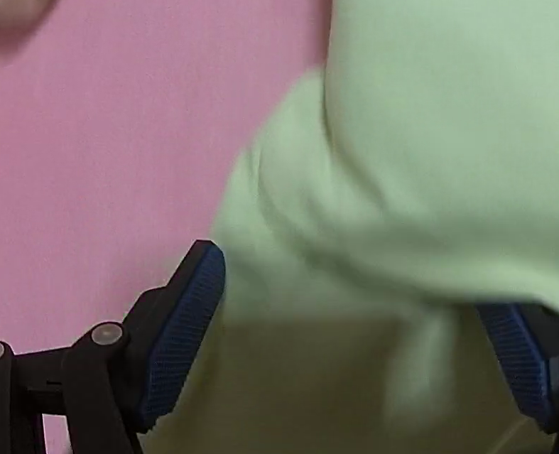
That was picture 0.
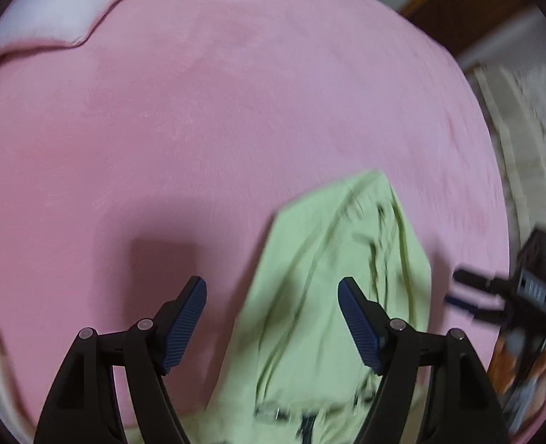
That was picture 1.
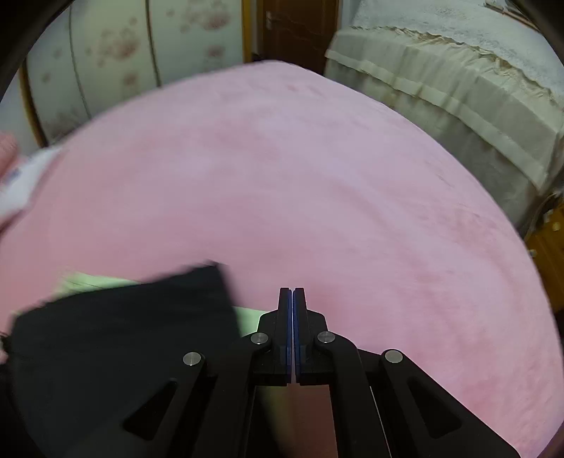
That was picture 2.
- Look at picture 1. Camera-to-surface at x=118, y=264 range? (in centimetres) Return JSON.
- {"estimate_cm": 15.6}
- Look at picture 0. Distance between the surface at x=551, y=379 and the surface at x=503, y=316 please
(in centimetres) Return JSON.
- {"estimate_cm": 2.5}
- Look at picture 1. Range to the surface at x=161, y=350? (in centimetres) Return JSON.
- {"estimate_cm": 6.1}
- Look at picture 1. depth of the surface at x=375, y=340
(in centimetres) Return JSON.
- {"estimate_cm": 6.5}
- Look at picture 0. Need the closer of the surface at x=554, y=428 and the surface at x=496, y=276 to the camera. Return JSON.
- {"estimate": "surface at x=554, y=428"}
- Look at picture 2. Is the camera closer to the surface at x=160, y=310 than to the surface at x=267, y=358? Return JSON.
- {"estimate": false}
